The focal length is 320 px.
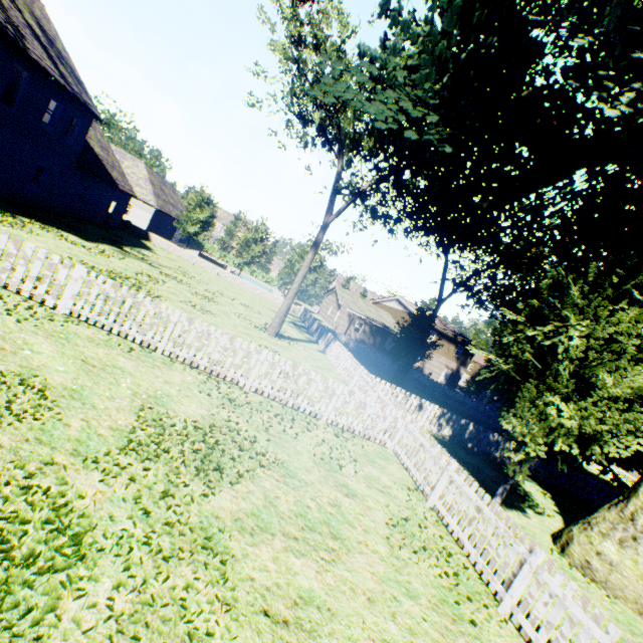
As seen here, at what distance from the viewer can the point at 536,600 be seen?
636 cm

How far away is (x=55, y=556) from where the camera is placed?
3045 millimetres

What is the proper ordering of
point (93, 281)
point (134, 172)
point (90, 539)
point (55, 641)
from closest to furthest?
point (55, 641), point (90, 539), point (93, 281), point (134, 172)

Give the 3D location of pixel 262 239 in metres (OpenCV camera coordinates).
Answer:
(-6.82, -9.50, 37.31)

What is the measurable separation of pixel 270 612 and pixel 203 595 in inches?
30.9

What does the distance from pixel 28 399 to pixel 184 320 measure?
3.95 metres

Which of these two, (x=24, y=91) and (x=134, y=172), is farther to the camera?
(x=134, y=172)

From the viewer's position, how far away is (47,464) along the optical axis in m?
3.93

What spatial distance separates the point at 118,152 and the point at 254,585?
49.9 meters

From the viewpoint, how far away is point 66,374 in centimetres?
580

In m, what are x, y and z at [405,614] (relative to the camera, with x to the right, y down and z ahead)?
(1.17, 4.07, 4.47)

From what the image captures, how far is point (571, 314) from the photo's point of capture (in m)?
8.45

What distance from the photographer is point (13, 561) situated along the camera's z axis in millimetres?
2883

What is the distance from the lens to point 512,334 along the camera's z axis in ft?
33.3

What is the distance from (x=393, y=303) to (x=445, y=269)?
2942cm

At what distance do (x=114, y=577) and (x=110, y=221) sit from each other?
1320 inches

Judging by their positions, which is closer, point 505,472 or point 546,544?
point 546,544

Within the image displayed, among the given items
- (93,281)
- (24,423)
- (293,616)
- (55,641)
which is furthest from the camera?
(93,281)

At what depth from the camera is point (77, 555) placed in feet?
10.3

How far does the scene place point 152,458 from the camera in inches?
190

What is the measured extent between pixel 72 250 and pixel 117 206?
18.2 metres

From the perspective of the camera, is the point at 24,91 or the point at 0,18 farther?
the point at 24,91

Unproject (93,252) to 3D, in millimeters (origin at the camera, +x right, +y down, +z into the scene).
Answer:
(-11358, -3435, 16047)
